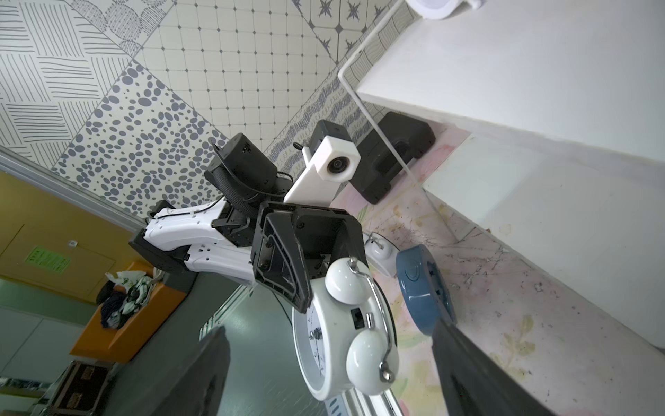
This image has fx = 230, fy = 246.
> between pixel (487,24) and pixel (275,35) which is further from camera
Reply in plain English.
Ranking pixel (487,24) and pixel (275,35) by depth, the farther comes out as pixel (275,35).
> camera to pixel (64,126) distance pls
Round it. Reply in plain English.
The photo places pixel (64,126) at a depth of 52 cm.
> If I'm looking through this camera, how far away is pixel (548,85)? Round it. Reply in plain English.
The depth of pixel (548,85) is 10 cm.
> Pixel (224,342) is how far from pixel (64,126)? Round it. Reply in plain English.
Pixel (64,126) and pixel (224,342) sit about 73 cm from each other.
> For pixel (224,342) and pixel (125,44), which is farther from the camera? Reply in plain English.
Of pixel (224,342) and pixel (125,44), the one farther from the camera is pixel (125,44).
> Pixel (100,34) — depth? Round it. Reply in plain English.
From where the picture was taken, pixel (100,34) is about 48 cm away.
